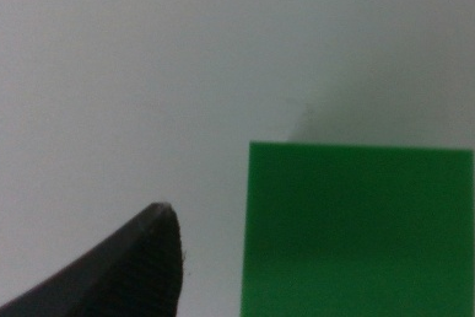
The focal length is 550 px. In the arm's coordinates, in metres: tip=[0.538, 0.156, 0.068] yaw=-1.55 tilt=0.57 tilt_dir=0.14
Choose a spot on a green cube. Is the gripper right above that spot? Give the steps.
Green cube: pixel (359, 229)
Where the gripper would land: (345, 245)
Error right in the picture ~ 0.003 m
Error up in the picture ~ 0.004 m
Picture right, in the arm's axes = (cos(yaw), sin(yaw)) = (cos(-1.55), sin(-1.55)) = (0.021, -1.000)
Picture up, in the arm's axes = (-sin(yaw), cos(yaw)) = (1.000, 0.021)
Move = error right * picture right + error up * picture up = 0.003 * (0.021, -1.000) + 0.004 * (1.000, 0.021) = (0.004, -0.003) m
Goal = tip + move = (0.538, 0.156) + (0.004, -0.003) = (0.542, 0.153) m
Distance to move = sqrt(0.004**2 + (-0.003)**2) = 0.005 m
Lined up (within 0.02 m)? 0.005 < 0.02, so yes
